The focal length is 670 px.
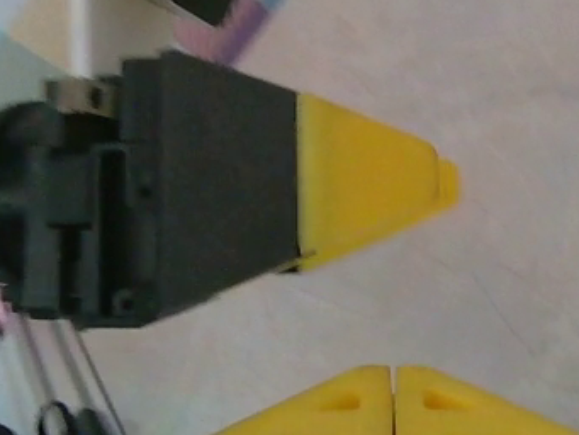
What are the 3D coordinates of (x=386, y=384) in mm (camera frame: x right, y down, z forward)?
(12, 21, 86)

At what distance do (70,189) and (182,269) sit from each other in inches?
1.45

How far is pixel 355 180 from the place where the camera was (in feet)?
0.484

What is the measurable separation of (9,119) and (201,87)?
8.9cm

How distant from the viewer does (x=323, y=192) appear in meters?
0.144

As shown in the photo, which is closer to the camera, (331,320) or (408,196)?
(408,196)

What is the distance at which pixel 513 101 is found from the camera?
15.57 inches

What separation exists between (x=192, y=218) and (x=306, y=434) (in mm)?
80

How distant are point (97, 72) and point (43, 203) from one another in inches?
2.00

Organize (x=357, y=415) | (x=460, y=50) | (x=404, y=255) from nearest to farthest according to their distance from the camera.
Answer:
1. (x=357, y=415)
2. (x=404, y=255)
3. (x=460, y=50)

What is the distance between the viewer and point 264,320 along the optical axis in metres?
0.468

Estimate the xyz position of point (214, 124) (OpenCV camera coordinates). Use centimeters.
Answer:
(-1.6, -2.0, 14.8)

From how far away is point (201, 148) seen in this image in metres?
0.148

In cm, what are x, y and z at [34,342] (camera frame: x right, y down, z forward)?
(-23.3, 11.4, 67.0)

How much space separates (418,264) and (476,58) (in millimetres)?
148

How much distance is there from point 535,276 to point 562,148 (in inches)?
2.99

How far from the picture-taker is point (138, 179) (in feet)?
0.521

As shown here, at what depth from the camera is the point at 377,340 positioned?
1.289 feet

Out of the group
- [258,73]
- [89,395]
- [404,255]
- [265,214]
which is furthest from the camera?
[258,73]

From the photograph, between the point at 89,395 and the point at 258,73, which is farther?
the point at 258,73

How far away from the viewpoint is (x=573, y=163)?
1.142ft

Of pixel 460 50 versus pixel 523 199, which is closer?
pixel 523 199

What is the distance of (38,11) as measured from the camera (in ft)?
2.043
